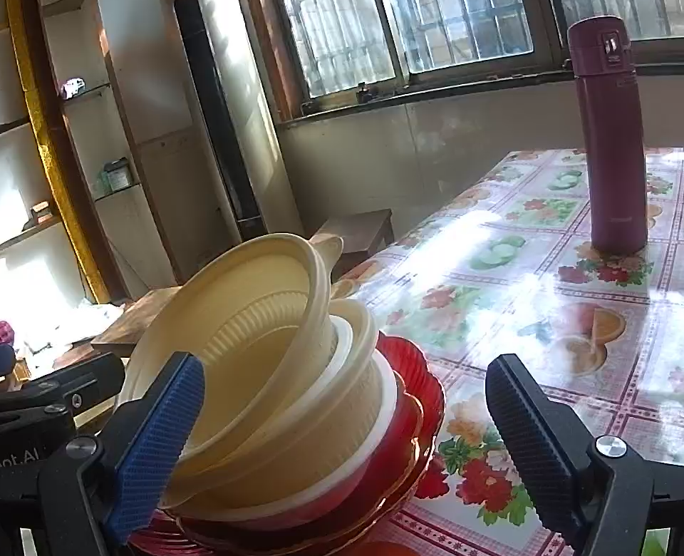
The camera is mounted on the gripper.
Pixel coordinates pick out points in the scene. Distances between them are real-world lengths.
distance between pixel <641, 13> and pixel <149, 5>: 7 feet
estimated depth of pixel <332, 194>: 7 feet
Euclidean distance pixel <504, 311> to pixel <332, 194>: 6 feet
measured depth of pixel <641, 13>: 3 feet
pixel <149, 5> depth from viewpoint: 6 feet
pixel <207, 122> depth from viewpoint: 6 feet
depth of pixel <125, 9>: 5 feet
